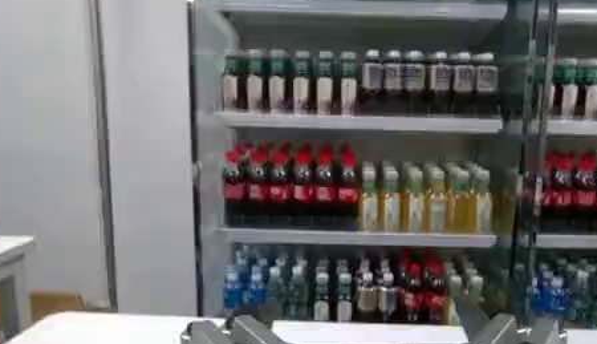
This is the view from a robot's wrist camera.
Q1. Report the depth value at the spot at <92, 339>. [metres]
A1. 0.59 metres

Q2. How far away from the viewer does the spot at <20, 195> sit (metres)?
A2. 2.12 metres

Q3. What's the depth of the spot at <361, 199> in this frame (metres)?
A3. 1.37 metres

